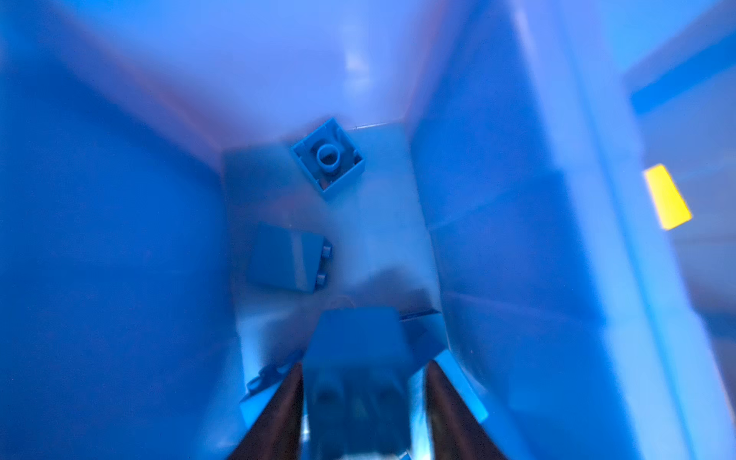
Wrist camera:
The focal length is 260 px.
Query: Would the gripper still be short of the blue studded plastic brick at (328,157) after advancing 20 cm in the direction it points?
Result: no
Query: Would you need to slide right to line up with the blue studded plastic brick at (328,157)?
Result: no
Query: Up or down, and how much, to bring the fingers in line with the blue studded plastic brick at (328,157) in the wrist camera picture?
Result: up: 5.4 cm
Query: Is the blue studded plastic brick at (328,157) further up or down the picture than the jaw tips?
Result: up
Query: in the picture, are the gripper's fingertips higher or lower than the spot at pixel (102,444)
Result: higher
